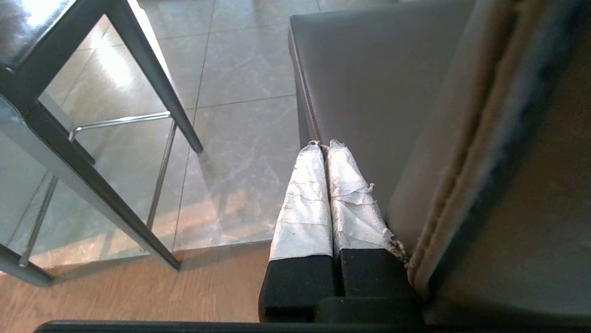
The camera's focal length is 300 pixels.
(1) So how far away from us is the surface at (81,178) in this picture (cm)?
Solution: 48.1
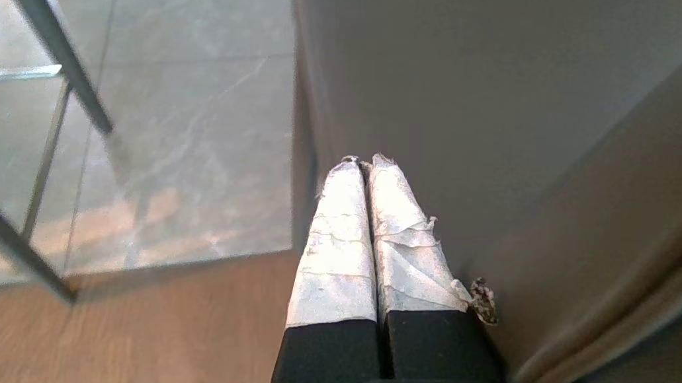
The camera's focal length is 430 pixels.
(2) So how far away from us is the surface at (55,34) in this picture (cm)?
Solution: 75.4
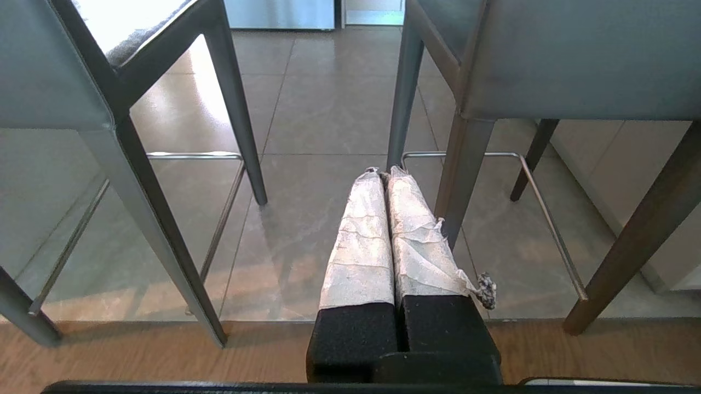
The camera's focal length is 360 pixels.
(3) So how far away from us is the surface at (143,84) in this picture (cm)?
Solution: 42.0
